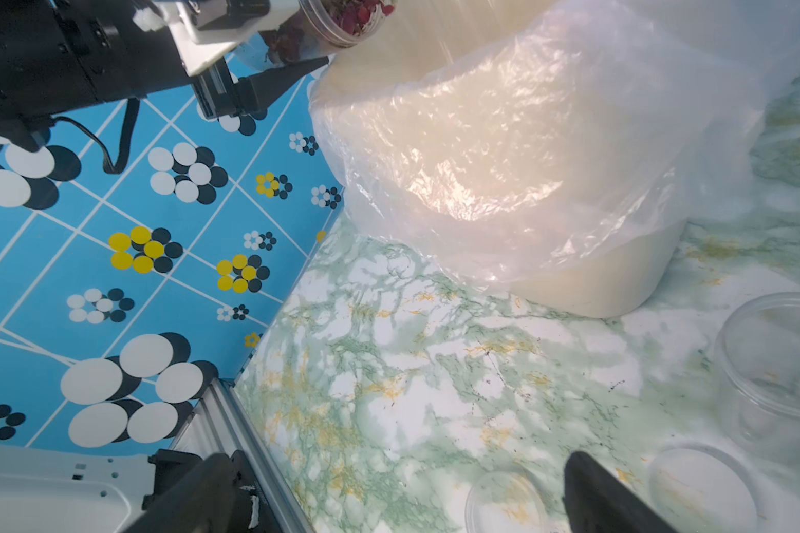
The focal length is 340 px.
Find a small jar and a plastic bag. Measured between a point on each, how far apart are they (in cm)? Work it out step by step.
Small jar: pixel (267, 55), depth: about 25.0 cm
Plastic bag: pixel (541, 119), depth: about 13.2 cm
Gap in the image plane: about 17.4 cm
Depth gap = 25.0 - 13.2 = 11.8 cm
Total distance = sqrt(gap in the image plane^2 + depth gap^2) = sqrt(17.4^2 + 11.8^2) = 21.0 cm
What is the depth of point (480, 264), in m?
0.183
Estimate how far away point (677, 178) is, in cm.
12.8
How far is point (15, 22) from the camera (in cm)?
18.2
